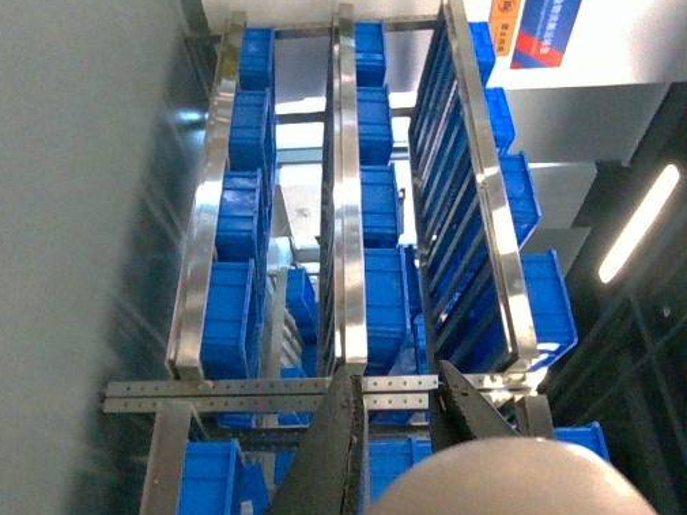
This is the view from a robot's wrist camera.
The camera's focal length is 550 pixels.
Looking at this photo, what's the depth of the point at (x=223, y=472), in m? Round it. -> 1.6
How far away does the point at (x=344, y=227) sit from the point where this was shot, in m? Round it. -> 2.0
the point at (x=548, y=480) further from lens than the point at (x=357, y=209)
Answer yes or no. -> no
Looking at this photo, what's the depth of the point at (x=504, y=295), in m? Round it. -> 1.8
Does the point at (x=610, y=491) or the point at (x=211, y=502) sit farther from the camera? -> point at (x=211, y=502)
